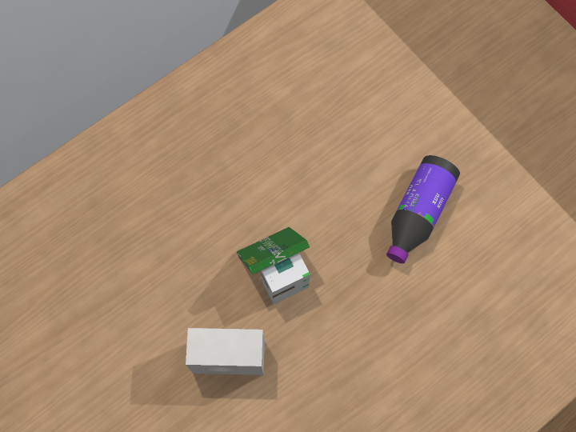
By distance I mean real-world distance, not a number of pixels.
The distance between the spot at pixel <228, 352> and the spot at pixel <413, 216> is 33.6 centimeters.
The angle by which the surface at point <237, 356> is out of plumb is 90°.
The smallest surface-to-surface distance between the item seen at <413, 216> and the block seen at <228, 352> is 22.0 centimeters.
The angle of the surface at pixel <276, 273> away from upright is 90°.
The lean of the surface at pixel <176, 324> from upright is 90°.
